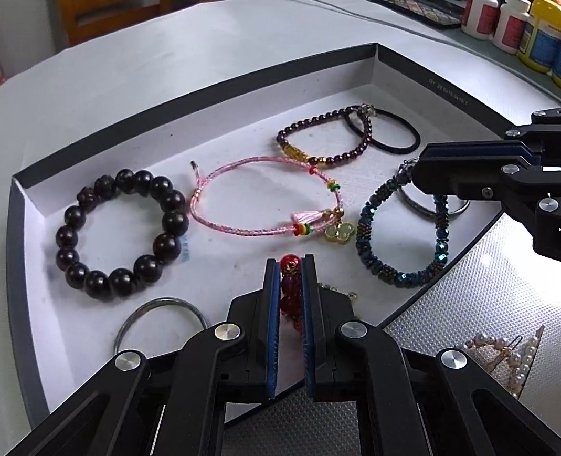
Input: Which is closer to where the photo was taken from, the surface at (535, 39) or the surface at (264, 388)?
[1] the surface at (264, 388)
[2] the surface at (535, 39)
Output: [1]
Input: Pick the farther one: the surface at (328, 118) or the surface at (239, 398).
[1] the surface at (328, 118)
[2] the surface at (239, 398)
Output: [1]
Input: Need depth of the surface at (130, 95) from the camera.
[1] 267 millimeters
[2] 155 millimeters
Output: [1]
